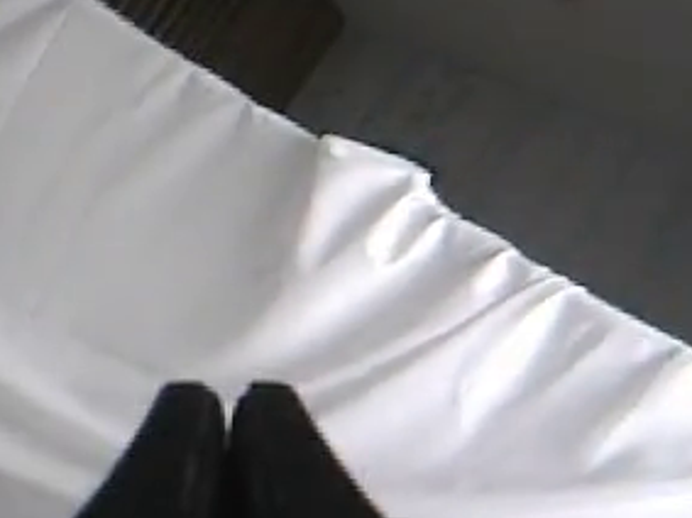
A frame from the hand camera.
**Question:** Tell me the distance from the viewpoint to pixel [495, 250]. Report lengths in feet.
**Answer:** 4.6 ft

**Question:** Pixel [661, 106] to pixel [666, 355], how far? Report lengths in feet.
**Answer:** 9.7 ft

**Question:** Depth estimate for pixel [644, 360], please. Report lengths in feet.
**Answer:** 4.3 ft

